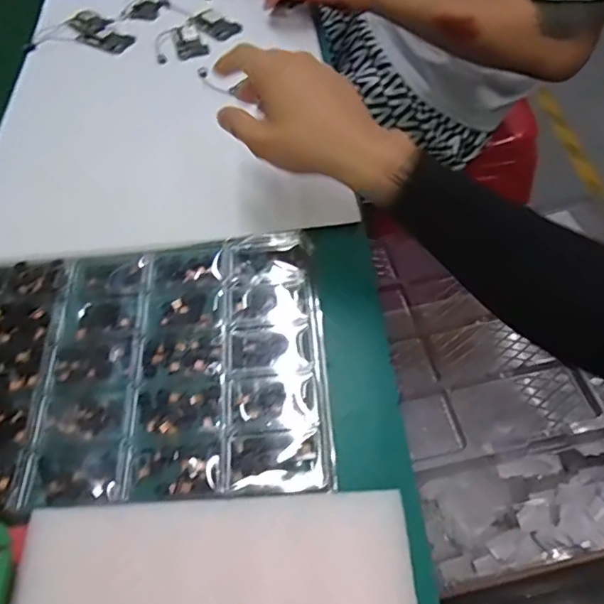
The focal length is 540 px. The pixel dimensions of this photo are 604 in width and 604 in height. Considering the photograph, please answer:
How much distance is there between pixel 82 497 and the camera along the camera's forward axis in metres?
0.347

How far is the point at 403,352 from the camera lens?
2.601 ft

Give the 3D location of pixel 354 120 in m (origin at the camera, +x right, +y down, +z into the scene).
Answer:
(0.037, -0.127, 0.376)

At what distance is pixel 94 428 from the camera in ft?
1.224

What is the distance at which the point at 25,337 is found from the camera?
1.340 ft

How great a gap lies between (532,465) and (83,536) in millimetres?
681

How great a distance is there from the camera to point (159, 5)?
718mm

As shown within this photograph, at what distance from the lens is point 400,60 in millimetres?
835

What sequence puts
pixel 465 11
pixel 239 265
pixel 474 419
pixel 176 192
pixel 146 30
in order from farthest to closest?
pixel 474 419 > pixel 146 30 > pixel 465 11 > pixel 176 192 > pixel 239 265

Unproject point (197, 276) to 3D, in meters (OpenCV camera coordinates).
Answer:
(-0.086, -0.021, 0.441)

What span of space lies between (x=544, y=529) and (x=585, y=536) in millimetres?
55

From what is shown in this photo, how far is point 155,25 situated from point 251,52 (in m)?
0.366

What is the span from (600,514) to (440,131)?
0.636 metres

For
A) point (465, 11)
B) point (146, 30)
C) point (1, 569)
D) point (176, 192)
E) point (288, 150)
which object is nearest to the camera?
point (1, 569)

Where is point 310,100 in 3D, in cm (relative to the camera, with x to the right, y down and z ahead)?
(0.6, -13.9, 37.1)

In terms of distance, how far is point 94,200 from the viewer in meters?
0.499

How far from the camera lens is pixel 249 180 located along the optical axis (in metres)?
0.515

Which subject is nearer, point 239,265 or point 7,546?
point 7,546

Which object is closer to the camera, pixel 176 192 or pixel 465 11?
pixel 176 192

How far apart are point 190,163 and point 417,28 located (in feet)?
1.091

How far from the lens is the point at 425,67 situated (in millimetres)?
824

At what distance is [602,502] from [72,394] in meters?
0.791

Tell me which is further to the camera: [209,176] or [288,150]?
[209,176]
